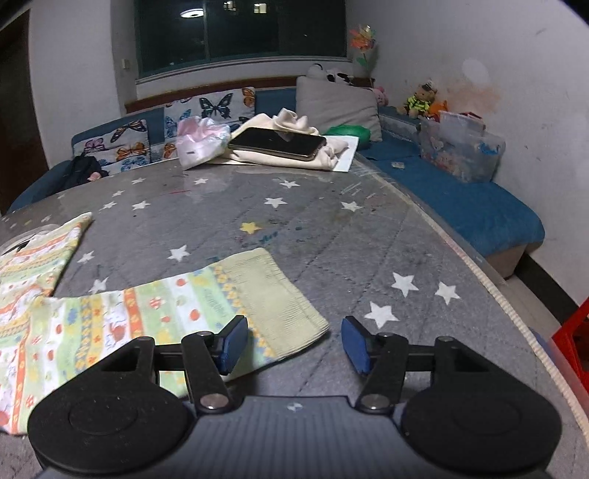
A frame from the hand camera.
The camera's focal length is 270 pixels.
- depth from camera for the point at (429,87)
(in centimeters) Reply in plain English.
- The distance from the camera to the point at (429,87) is 134.0 centimeters.
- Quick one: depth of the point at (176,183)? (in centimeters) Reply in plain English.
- The distance from the camera to the point at (176,183) is 38.6 centimeters.
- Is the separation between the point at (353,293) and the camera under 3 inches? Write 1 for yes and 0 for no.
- 0
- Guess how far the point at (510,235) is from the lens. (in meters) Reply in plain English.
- In camera coordinates, the point at (510,235) has a depth of 0.816 meters.
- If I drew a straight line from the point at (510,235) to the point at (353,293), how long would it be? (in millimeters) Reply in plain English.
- Taking depth into account, the point at (510,235) and the point at (353,293) are 1011 millimeters apart.
